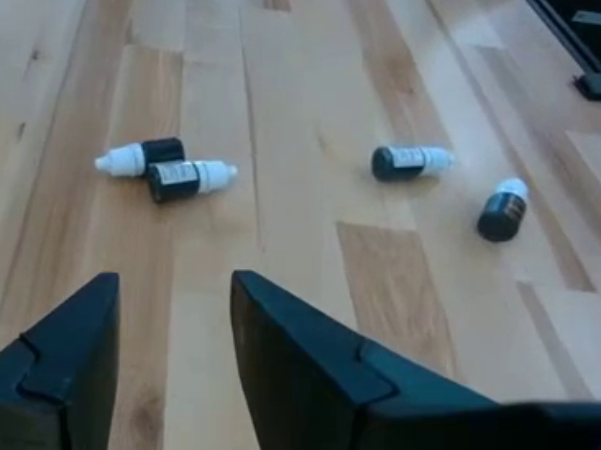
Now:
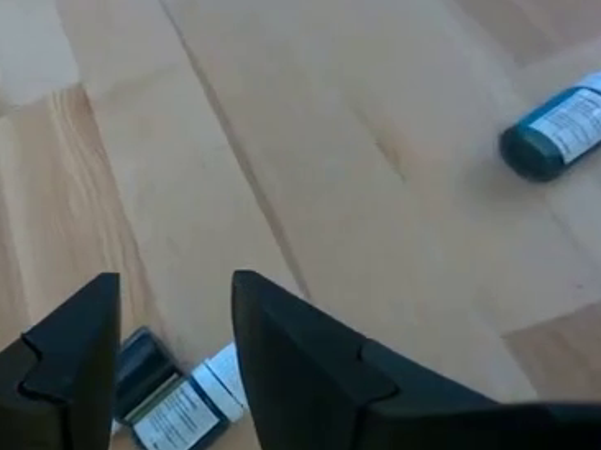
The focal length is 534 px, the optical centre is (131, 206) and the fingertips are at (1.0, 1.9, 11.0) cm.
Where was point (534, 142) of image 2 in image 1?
[385, 154]
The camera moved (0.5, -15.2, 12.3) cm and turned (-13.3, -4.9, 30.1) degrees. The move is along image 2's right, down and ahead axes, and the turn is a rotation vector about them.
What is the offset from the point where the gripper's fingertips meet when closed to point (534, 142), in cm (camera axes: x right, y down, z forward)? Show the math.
Match in image 1: (385, 154)
Lens distortion: small
Without the rotation = (385, 154) rotated by (13.3, 4.9, -30.1) degrees = (362, -129)
Shift in y = -129 - 142 = -271 px
Pixels from centre = -129 - 206 = -335 px
Depth = (focal length * move down - pixels from centre * move ahead) / shift = (534 * (-15.2) - (-335) * 12.3) / (-271) = (-8116.8 - (-4120.5)) / (-271) = -3996.3 / (-271) = 14.7 cm
Right of the camera = (x - centre x) * depth / focal length = (534 - 131) * 14.7 / 534 = 11.1 cm
Down from the camera = (y - centre y) * depth / focal length = (142 - 206) * 14.7 / 534 = -1.8 cm
Offset = (right, down, depth) - fingertips = (11.1, -1.8, 14.7) - (1.0, 1.9, 11.0) = (10.1, -3.7, 3.7) cm
Between the fingers? no
